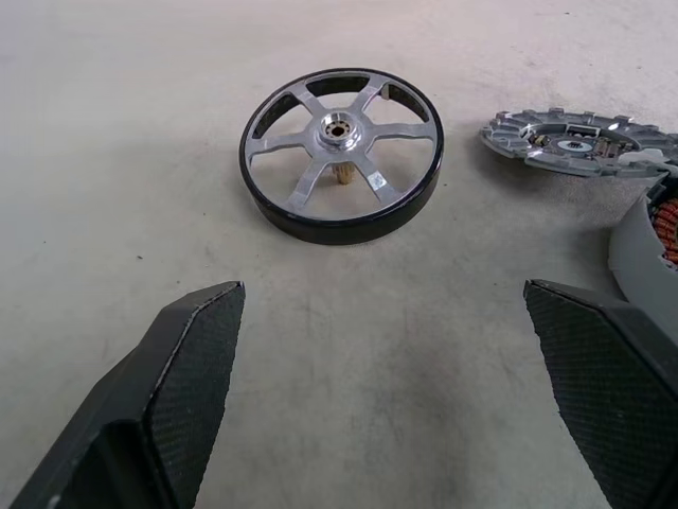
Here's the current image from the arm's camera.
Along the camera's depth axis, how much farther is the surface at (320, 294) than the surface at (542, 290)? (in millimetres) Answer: around 51 millimeters
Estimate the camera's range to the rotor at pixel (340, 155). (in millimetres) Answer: around 147 millimeters
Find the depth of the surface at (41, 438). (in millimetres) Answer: around 109 millimeters
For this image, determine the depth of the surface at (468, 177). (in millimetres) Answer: around 175 millimeters
